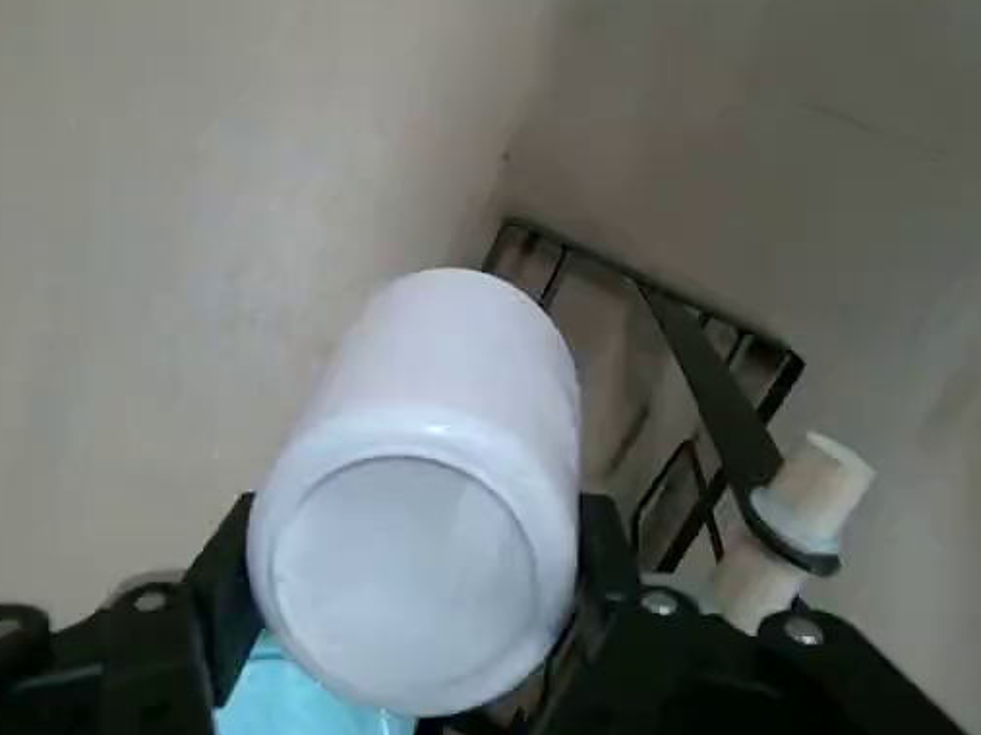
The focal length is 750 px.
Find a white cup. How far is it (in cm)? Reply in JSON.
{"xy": [413, 534], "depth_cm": 12.2}
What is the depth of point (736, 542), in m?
0.14
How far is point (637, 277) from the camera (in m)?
0.30
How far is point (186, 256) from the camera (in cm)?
31.3
